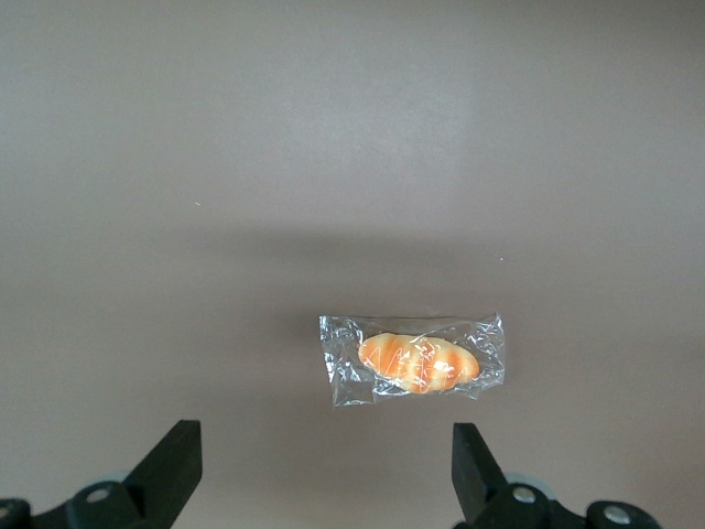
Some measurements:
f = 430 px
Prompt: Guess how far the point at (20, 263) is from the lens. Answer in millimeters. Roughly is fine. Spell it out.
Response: four hundred sixty-six millimetres

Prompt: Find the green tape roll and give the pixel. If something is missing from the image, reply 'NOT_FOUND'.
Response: NOT_FOUND

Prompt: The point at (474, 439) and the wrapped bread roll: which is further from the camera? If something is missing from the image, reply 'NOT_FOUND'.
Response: the wrapped bread roll

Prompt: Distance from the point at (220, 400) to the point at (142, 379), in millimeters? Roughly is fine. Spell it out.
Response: ninety-three millimetres

